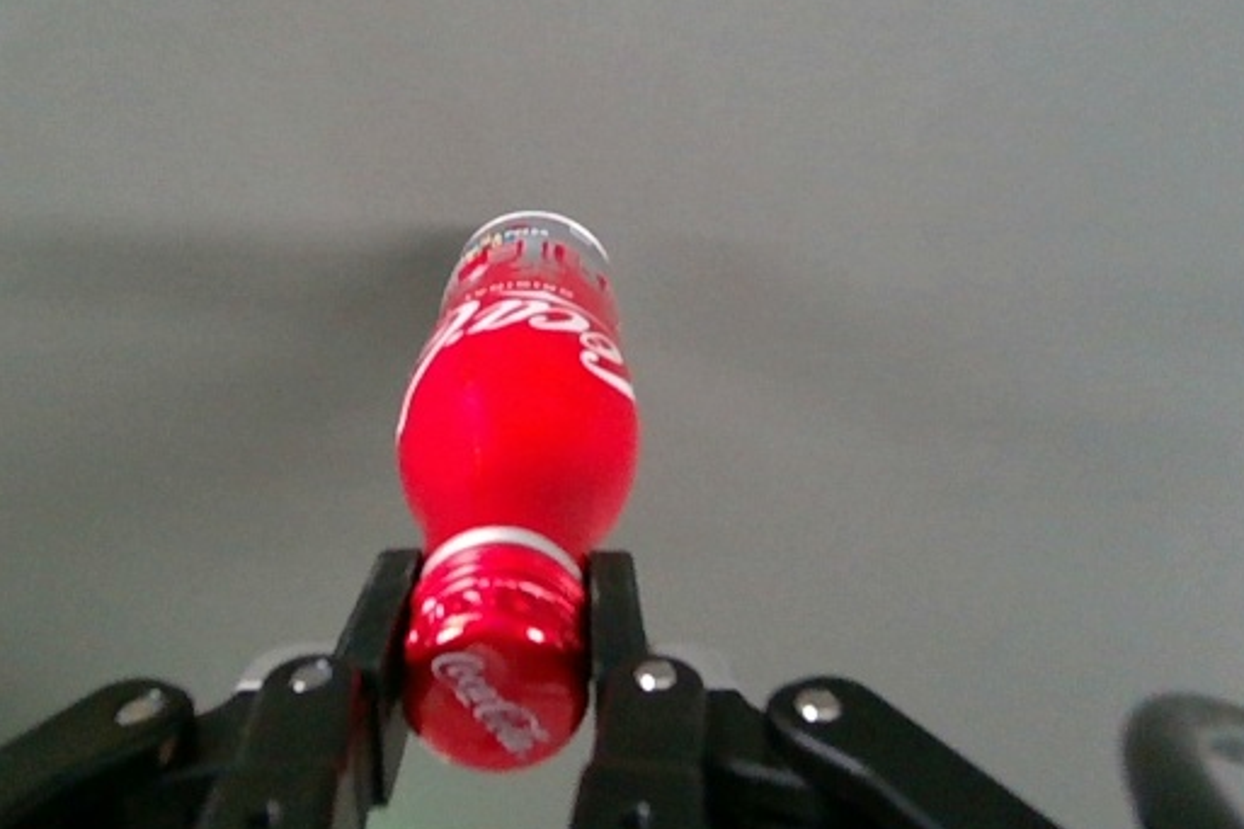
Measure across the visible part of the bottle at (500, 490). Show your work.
Actual span: about 4.0 cm
Edge pixels: (406, 490), (629, 490)
Span in pixels = 629 - 406 = 223 px
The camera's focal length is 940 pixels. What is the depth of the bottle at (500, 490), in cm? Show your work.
Depth = focal length * actual span / span in pixels = 940 * 4.0 / 223 = 16.9 cm
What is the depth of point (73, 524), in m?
0.414
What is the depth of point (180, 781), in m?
0.083
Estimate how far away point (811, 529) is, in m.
0.446
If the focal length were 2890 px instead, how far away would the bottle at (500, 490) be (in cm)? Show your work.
Depth = focal length * actual span / span in pixels = 2890 * 4.0 / 223 = 51.8 cm
